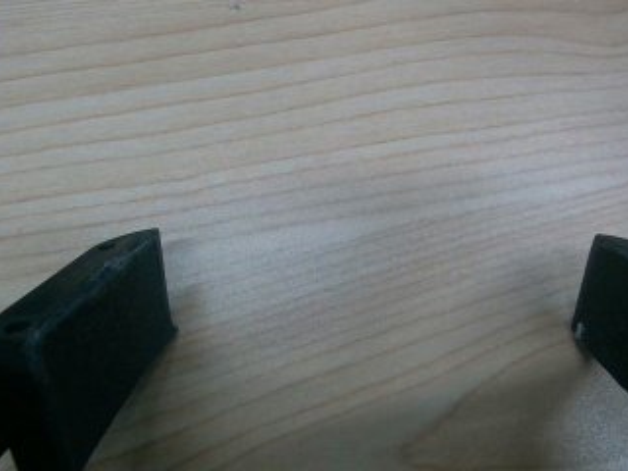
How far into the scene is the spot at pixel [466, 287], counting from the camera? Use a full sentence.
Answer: The distance from the camera to the spot at pixel [466, 287] comes out to 10.0cm.
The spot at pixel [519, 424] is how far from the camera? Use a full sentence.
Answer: Seen from the camera, the spot at pixel [519, 424] lies at a depth of 8.7cm.
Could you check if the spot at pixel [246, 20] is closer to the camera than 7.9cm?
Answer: no
